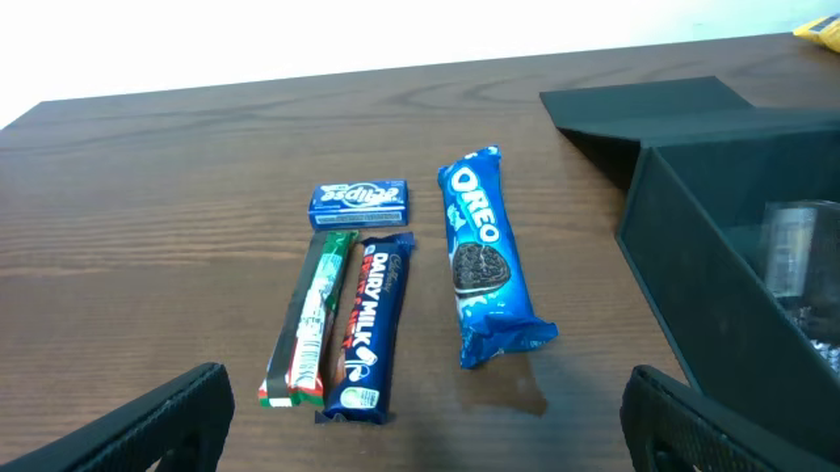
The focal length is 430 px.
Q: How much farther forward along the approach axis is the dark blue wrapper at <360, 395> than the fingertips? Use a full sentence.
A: The remaining forward travel before the fingers are even with the dark blue wrapper at <360, 395> is 95mm.
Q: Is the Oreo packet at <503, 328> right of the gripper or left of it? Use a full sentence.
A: Relative to the end effector, the Oreo packet at <503, 328> falls on the right.
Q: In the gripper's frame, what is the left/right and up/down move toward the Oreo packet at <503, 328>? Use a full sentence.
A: To line the gripper up with the Oreo packet at <503, 328> in its own frame, it should move 43mm right and 73mm down.
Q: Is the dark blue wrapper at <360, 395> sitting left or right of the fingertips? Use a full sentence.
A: To reach the dark blue wrapper at <360, 395>, the hand has to go left.
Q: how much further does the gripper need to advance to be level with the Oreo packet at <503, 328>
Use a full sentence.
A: The remaining forward travel before the fingers are even with the Oreo packet at <503, 328> is 114mm.
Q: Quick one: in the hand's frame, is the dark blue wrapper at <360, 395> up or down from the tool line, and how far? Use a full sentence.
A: The up/down offset of the dark blue wrapper at <360, 395> from the tool axis, in the tool frame, is 102mm down.
